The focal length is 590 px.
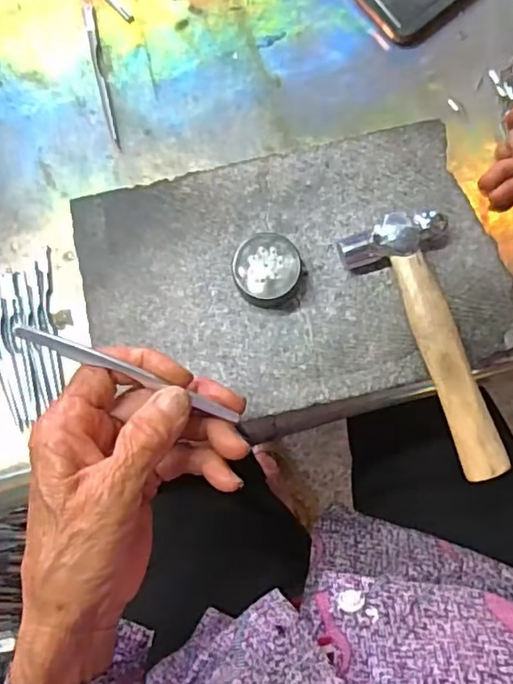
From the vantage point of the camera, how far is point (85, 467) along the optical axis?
24.1 cm

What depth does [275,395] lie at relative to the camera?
33.4 cm

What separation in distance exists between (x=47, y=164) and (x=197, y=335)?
18.9 centimetres

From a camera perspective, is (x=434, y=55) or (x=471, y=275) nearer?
(x=471, y=275)

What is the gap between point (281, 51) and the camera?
0.436 meters

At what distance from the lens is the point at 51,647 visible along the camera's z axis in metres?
0.227

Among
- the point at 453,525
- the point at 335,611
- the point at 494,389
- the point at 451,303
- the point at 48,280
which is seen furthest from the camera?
the point at 494,389

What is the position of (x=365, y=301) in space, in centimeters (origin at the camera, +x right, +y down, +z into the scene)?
(6.3, -2.4, 34.0)

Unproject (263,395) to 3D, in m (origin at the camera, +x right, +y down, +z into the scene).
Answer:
(0.004, 0.031, 0.334)

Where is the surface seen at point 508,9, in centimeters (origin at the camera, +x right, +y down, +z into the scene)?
(18.5, -24.3, 43.5)

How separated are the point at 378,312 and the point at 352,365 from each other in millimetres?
35

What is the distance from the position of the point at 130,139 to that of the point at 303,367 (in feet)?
0.711

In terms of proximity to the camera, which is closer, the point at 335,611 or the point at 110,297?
the point at 335,611

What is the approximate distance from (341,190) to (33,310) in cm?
22.2

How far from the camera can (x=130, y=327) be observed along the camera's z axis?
343 millimetres

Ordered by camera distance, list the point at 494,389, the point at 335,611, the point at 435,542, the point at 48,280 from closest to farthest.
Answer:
the point at 335,611 → the point at 435,542 → the point at 48,280 → the point at 494,389

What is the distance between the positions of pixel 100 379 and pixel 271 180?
0.555 feet

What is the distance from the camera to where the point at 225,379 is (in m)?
0.336

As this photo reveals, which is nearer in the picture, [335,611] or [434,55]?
[335,611]

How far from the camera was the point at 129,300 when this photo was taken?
0.346 m

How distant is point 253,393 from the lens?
335mm

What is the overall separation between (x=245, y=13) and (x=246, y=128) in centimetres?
9.2

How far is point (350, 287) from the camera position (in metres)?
0.342
